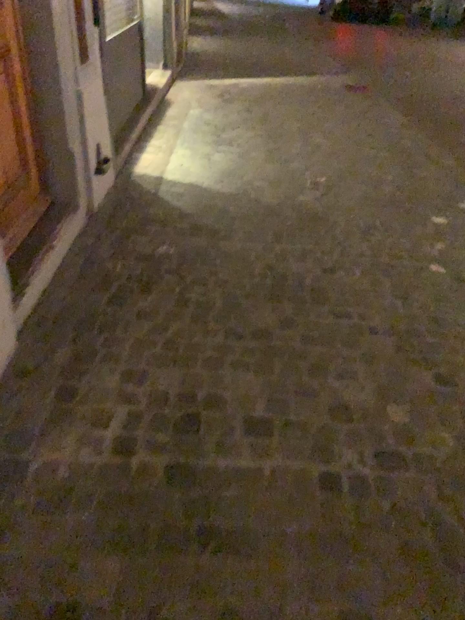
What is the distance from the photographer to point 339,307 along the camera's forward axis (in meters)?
2.40

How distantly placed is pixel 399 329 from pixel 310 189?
68.9 inches

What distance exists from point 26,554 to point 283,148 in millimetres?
3983

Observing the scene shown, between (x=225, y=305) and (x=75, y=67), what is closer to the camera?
(x=225, y=305)

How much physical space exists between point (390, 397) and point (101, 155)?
2303 millimetres

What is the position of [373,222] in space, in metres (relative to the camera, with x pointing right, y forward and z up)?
(0.91, 3.32, 0.52)

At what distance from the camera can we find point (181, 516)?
1426 millimetres

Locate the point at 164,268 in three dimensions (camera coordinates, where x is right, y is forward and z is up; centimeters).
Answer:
(-33, 257, 17)

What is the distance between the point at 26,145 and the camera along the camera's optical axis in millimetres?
2469

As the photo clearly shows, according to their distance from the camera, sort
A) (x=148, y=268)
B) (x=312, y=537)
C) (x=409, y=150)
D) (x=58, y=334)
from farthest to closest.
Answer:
(x=409, y=150) > (x=148, y=268) > (x=58, y=334) > (x=312, y=537)

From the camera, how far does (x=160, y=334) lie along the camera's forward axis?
2109 mm

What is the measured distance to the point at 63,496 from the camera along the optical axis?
145cm

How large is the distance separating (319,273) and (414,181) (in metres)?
1.90

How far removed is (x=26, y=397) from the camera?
68.7 inches

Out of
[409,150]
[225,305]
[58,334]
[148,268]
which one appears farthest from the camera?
[409,150]

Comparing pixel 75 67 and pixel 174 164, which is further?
pixel 174 164

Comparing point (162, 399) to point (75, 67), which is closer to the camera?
point (162, 399)

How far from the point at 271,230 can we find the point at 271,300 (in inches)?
31.2

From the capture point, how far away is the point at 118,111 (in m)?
3.56

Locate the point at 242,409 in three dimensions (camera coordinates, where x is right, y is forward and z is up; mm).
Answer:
(37, 1787, -366)

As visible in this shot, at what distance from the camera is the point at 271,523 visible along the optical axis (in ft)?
4.69

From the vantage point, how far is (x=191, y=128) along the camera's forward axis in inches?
192

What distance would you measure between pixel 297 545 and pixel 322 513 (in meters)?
0.13
